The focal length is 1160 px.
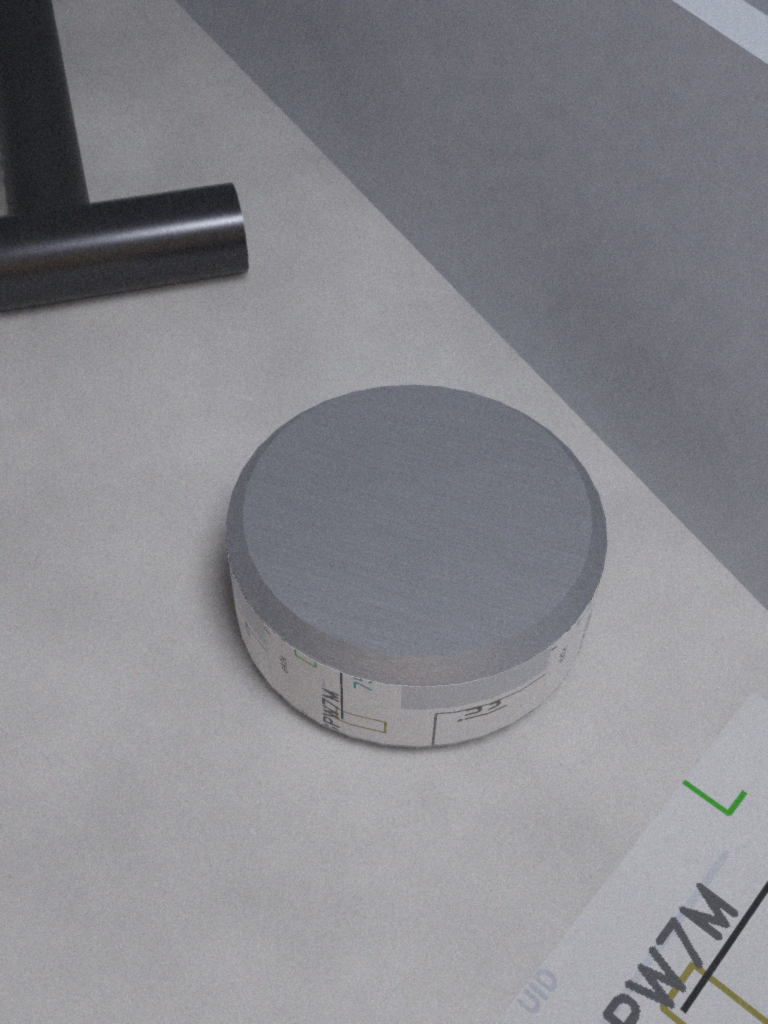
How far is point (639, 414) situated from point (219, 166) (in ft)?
0.594

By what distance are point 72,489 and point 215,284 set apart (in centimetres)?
8.8

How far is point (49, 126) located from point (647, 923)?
0.951 ft

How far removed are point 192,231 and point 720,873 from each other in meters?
0.223

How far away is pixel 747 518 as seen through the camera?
0.276m

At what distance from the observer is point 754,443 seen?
10.33 inches

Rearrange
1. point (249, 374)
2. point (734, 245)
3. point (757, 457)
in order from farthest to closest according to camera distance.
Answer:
point (249, 374) > point (757, 457) > point (734, 245)

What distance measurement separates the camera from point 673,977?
0.228 metres

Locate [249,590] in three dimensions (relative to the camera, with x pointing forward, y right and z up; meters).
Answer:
(0.246, -0.028, -0.017)

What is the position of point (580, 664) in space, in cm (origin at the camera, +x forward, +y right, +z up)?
(27.3, 4.6, -3.6)

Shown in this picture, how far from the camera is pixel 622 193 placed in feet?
0.878

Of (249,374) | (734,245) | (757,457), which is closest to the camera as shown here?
(734,245)

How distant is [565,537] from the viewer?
0.252 metres

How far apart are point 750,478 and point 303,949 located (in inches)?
5.64

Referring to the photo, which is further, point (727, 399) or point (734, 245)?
point (727, 399)

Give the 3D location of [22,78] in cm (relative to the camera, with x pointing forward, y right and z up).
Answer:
(38.1, -11.9, 14.2)

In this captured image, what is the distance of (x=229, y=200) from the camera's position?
0.341 meters

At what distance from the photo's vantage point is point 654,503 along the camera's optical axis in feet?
0.999

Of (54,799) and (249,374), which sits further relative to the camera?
(249,374)

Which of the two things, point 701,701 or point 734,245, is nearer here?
point 734,245

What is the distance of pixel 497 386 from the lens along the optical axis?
33.1cm

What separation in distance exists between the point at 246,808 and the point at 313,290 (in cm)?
16.9

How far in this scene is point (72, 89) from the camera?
0.424 metres
